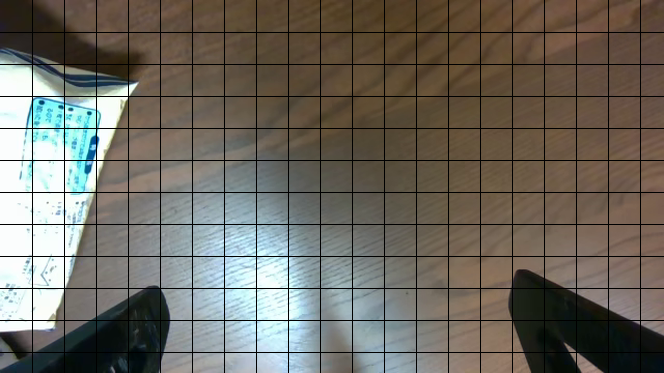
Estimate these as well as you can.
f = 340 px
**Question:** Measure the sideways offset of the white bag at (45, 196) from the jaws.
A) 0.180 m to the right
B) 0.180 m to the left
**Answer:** B

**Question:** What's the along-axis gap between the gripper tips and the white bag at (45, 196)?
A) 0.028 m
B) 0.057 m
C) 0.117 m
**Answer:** C

